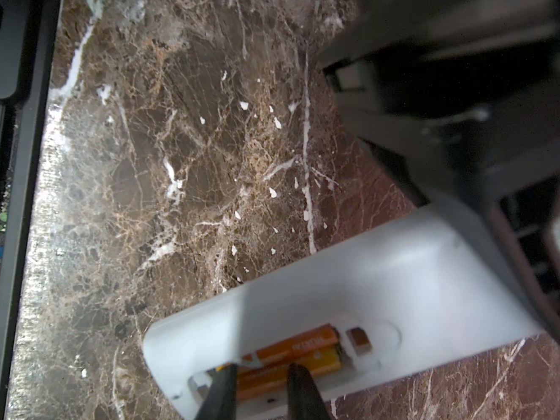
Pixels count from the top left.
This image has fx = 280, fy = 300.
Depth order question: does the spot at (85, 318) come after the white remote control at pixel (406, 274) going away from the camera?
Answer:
yes
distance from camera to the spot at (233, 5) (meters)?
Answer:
0.230 m
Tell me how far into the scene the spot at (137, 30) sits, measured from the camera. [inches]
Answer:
7.9 in
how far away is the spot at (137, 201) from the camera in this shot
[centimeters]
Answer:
19.7 cm
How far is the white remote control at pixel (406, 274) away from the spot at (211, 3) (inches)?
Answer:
9.3 in
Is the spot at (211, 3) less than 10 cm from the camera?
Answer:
no
